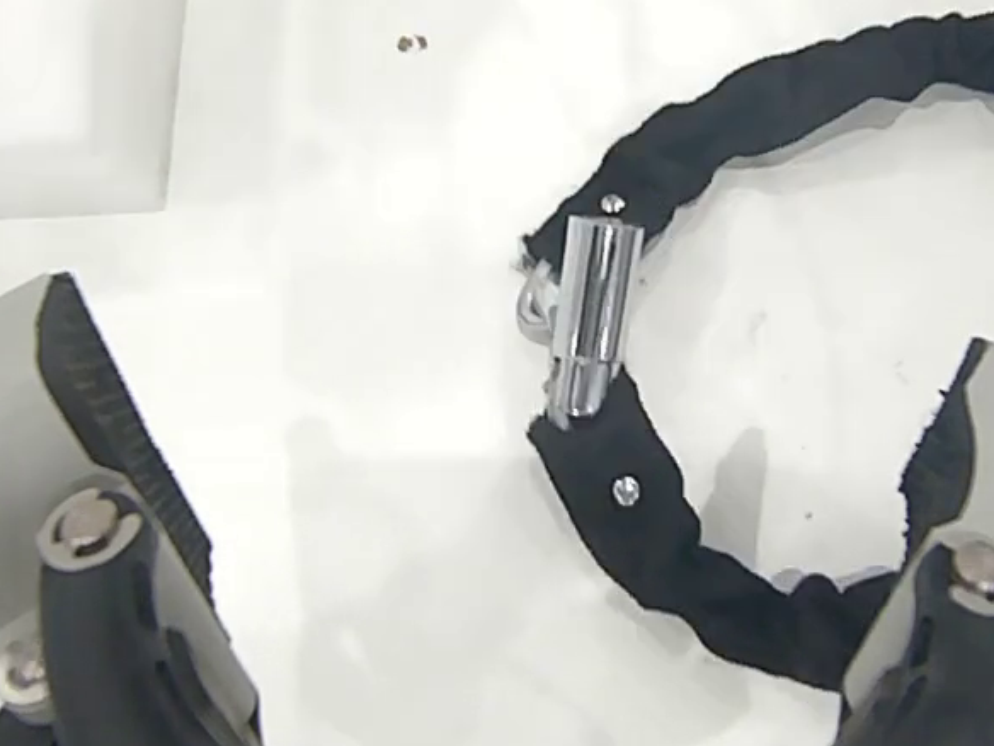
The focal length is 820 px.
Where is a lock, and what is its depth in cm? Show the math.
Pixel: (593, 315)
Edge pixels: (574, 420), (607, 216)
Span in pixels = √((607 - 574)² + (420 - 216)²) = 207 px
Actual span ≈ 5.0 cm
Depth = focal length × actual span / span in pixels = 820 × 5.0 / 207 = 19.8 cm
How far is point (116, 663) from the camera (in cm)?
7.3
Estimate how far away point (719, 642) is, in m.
0.190
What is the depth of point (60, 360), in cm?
9.6
